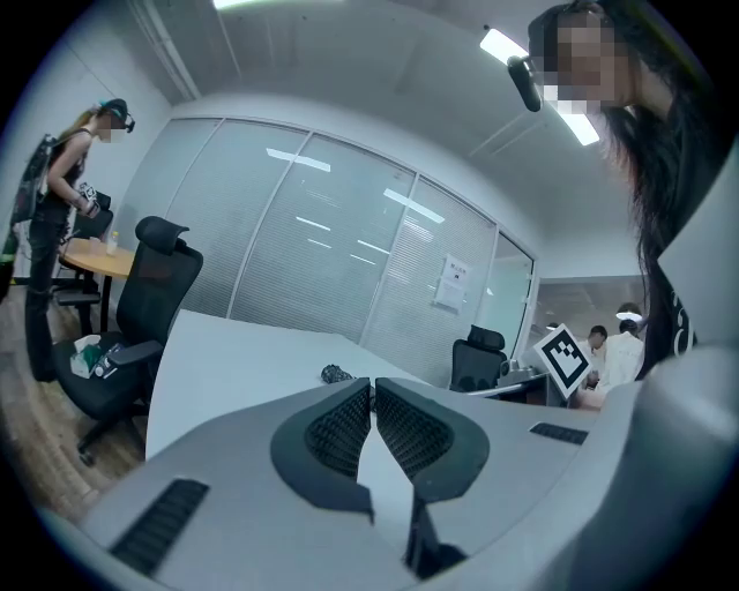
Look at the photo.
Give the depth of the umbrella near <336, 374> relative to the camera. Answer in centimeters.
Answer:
about 53.6 cm
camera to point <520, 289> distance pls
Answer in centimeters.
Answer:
about 189.9 cm
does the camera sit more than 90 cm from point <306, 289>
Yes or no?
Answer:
yes
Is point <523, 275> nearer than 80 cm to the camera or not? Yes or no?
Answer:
no
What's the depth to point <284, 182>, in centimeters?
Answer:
about 119.5 cm
